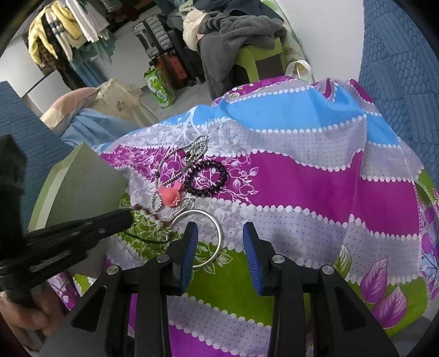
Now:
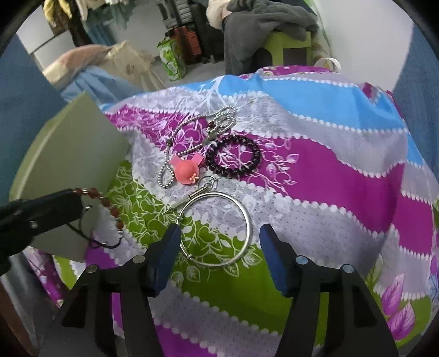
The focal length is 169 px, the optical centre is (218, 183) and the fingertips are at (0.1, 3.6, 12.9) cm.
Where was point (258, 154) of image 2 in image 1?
[224, 173]
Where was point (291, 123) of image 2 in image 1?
[250, 140]
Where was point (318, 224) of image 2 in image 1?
[277, 224]
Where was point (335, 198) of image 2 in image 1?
[292, 199]
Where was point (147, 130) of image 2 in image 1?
[139, 166]
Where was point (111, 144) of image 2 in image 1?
[112, 180]
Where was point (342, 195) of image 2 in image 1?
[299, 195]
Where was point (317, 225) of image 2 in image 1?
[276, 225]
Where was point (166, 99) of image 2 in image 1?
[152, 136]
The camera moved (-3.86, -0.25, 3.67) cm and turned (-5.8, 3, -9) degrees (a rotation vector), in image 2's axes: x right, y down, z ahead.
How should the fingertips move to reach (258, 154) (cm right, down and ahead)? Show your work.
Same point in image 1: (224, 173)
Lens distortion: small
With the camera's turn undone = (224, 173) rotated by (5.8, -3, 9) degrees = (218, 156)
Shift in x = 218 - 258 = -40 px
Pixels from centre = 218 - 218 = 0 px
Depth = (focal length * move right - pixels from centre * move ahead) / shift = (169 * (-3.86) - 0 * 3.67) / (-40) = (-652.34 - 0) / (-40) = -652.34 / (-40) = 16.3 cm
Right of the camera ≈ 4.0 cm
Down from the camera ≈ -2.9 cm
From the fingertips = (right, down, depth) - fingertips = (4.0, -2.9, 16.3) - (0.1, 3.6, 12.9) = (3.9, -6.5, 3.4) cm
If I closed now, would that point be between the fingertips? no
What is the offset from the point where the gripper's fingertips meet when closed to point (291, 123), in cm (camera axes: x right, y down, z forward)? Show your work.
Same point in image 1: (250, 140)
Lens distortion: too large to triangulate
Estimated depth ≈ 16.2 cm
Right of the camera ≈ 7.9 cm
Down from the camera ≈ -6.5 cm
From the fingertips = (right, down, depth) - fingertips = (7.9, -6.5, 16.2) - (0.1, 3.6, 12.9) = (7.8, -10.1, 3.3) cm
If I closed now, would that point be between the fingertips? no
